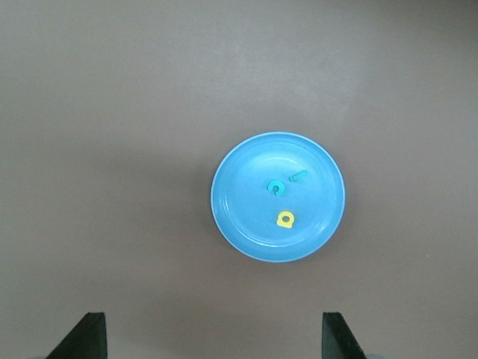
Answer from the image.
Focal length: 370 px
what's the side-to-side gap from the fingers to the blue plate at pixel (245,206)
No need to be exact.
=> right 2 cm
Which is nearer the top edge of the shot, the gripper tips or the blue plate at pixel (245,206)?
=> the blue plate at pixel (245,206)
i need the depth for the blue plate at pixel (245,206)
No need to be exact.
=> 56 cm
